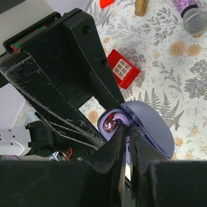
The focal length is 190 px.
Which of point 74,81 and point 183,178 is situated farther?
point 74,81

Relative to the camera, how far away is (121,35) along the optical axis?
0.549 meters

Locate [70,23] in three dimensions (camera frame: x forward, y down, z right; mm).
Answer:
(146, -60, -24)

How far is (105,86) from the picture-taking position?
0.551ft

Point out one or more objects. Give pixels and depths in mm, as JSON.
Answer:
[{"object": "microphone", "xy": [192, 17], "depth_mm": 370}]

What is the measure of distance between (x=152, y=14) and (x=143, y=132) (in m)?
0.447

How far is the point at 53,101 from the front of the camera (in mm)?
151

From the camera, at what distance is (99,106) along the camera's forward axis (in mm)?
561

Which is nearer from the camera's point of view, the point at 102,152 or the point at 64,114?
the point at 102,152

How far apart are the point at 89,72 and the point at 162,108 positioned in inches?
12.03

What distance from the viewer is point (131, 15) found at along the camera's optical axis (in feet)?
1.772

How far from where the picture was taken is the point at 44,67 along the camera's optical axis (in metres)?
0.159

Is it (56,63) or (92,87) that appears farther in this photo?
(92,87)

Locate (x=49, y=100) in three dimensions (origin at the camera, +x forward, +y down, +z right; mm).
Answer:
(150, -2, -41)

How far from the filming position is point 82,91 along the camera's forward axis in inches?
8.19

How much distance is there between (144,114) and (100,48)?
68 mm

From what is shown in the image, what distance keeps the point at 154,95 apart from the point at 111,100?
0.993ft

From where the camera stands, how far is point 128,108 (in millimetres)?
148
